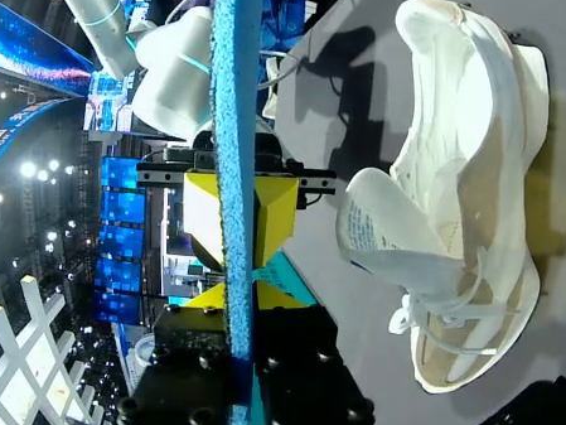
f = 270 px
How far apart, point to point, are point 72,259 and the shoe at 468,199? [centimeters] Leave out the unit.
763.3
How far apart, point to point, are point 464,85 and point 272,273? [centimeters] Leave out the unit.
53.7
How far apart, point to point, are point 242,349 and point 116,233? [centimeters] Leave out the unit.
691.1
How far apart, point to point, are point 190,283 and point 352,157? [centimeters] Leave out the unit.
660.8
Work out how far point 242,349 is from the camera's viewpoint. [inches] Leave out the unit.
2.8
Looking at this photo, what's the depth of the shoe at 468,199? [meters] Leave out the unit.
0.100
